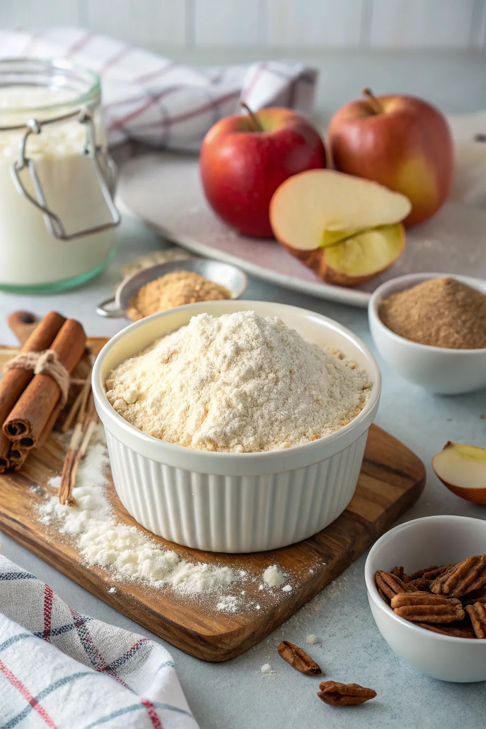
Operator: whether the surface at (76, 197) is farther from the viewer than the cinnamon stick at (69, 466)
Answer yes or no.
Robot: yes
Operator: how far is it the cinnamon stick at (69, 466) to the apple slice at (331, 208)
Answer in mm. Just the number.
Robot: 232
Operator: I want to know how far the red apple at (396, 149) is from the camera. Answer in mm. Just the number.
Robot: 721
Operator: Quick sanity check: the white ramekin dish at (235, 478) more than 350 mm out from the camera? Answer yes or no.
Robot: yes
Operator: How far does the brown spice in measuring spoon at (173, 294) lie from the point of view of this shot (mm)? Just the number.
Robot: 631
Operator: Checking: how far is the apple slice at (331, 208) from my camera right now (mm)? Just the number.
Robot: 687
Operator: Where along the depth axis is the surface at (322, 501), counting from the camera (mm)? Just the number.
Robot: 512
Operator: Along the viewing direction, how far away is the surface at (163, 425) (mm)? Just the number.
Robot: 508
